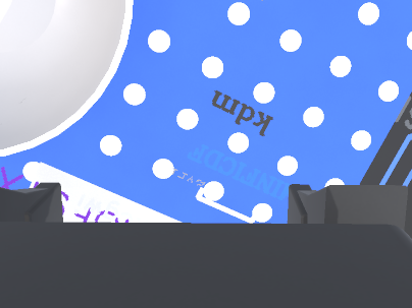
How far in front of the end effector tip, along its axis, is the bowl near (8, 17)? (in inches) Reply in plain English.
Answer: The forward offset of the bowl near (8, 17) from the gripper's fingertips along the approach axis is 4.4 in.
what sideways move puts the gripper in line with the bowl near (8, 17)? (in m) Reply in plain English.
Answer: For the fingers to line up with the bowl near (8, 17), the hand should shift 0.089 m to the left.
